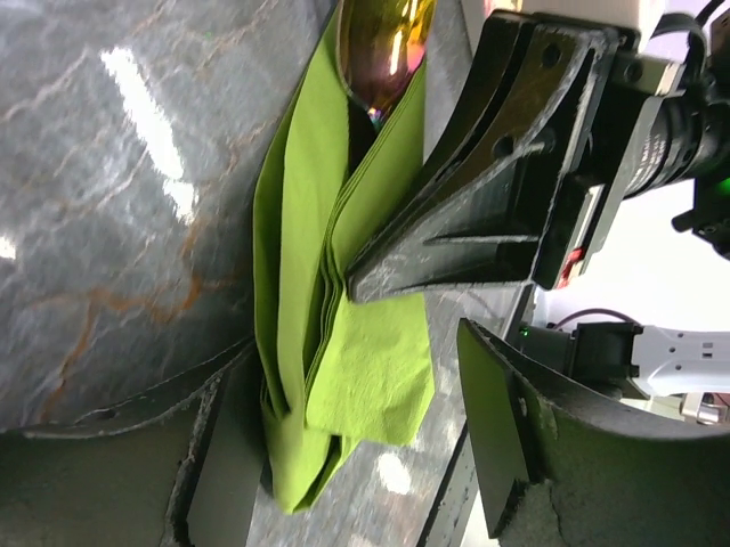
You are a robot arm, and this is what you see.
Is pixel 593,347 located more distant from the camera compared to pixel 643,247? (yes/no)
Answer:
No
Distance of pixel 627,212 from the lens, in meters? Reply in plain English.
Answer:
It's about 0.705m away.
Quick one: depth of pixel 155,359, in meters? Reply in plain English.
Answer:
Roughly 0.113m.
